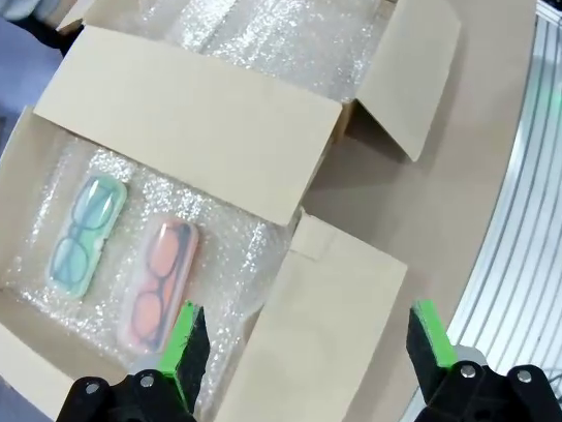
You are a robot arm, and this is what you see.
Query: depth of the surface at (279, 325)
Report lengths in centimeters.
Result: 31.2
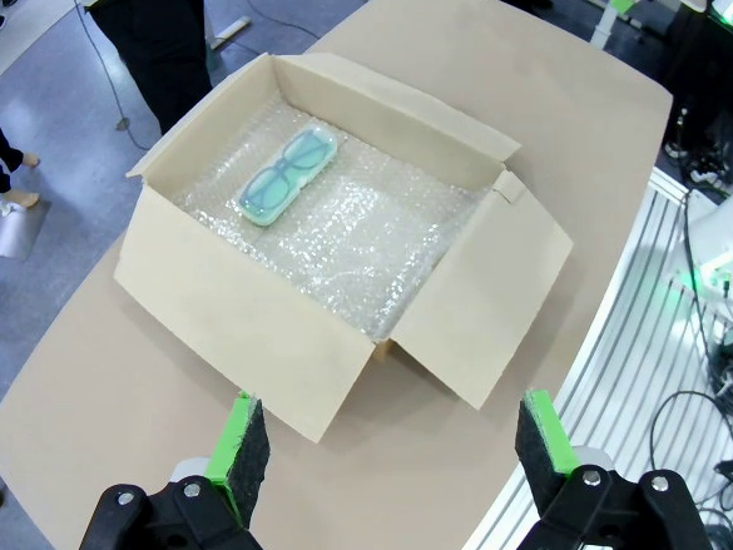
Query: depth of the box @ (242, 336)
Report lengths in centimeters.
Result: 46.2
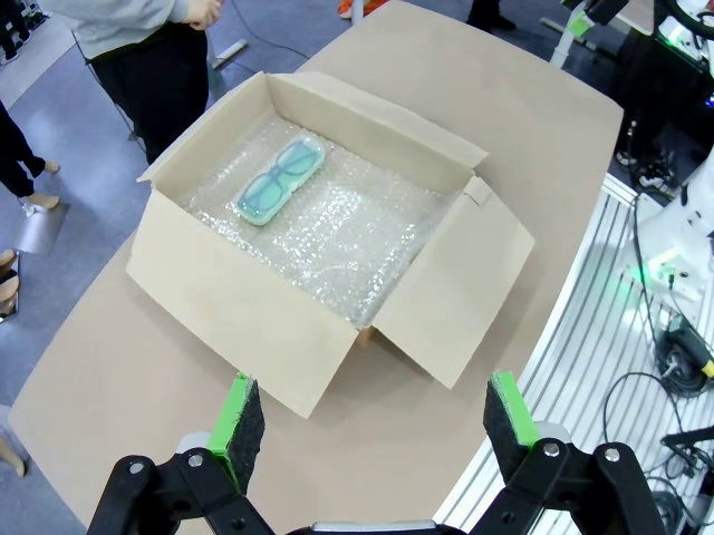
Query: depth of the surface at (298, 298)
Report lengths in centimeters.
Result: 43.8
